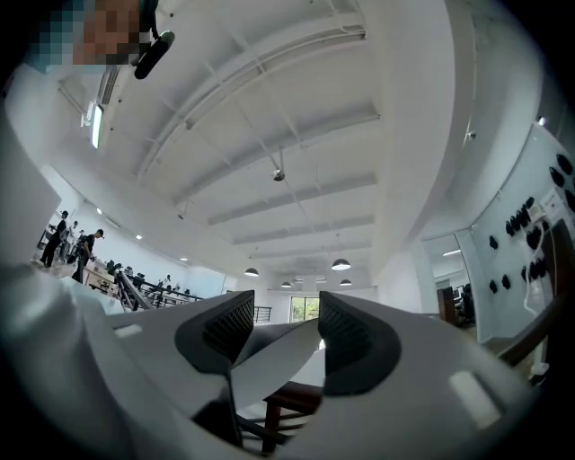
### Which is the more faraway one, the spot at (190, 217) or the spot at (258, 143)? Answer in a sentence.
The more distant is the spot at (190, 217).

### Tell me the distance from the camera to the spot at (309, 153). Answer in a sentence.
It's about 2.51 m away.

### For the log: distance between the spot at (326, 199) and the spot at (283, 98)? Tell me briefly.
Looks like 2.49 m.

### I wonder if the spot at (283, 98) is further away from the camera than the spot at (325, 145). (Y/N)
N.

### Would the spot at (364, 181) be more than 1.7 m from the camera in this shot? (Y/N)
Y.

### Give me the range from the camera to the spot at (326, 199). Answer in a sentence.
It's about 3.48 m away.

